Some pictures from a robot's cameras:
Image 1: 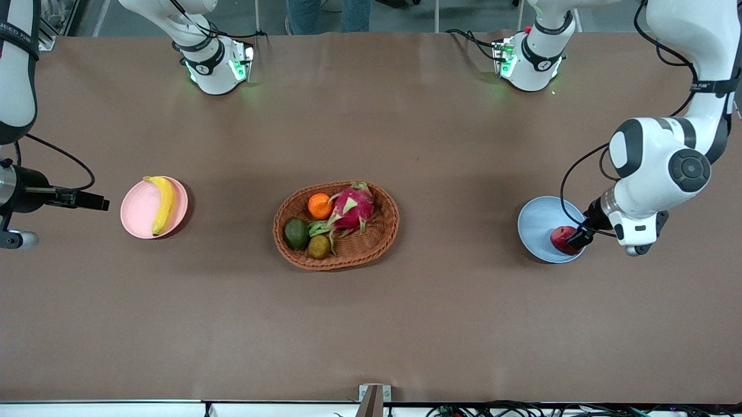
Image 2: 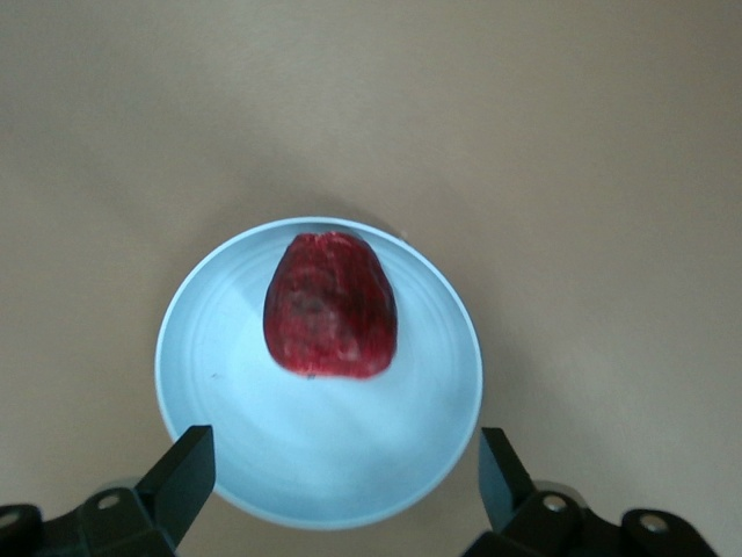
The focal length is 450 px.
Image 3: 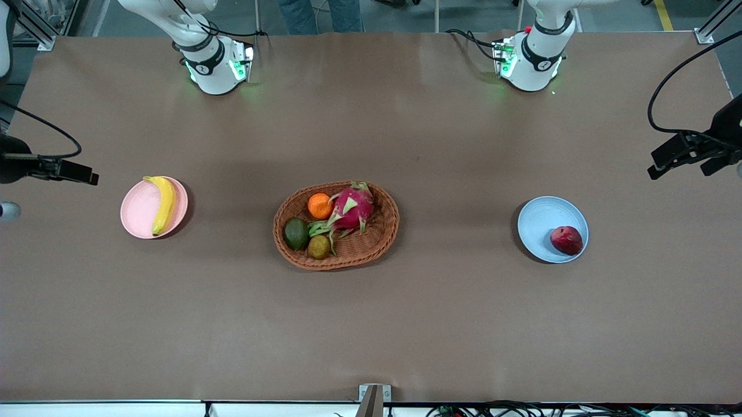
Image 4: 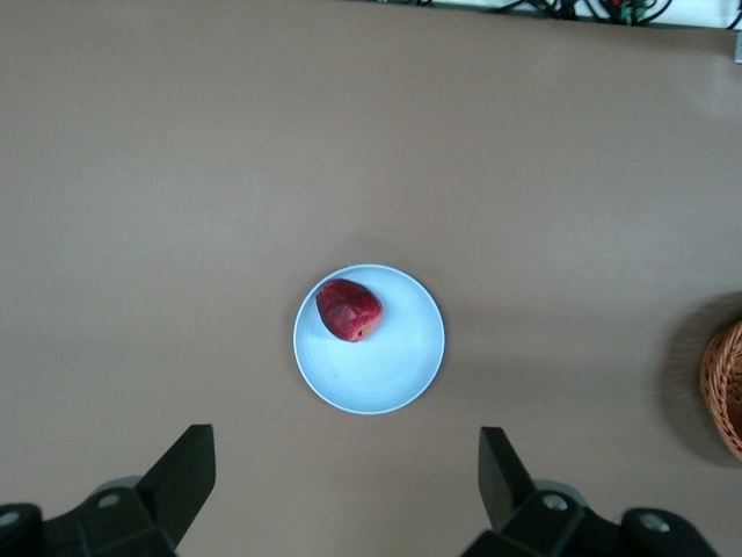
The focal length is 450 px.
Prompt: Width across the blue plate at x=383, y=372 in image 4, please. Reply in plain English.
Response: The blue plate at x=383, y=372 in image 4: about 20.0 cm.

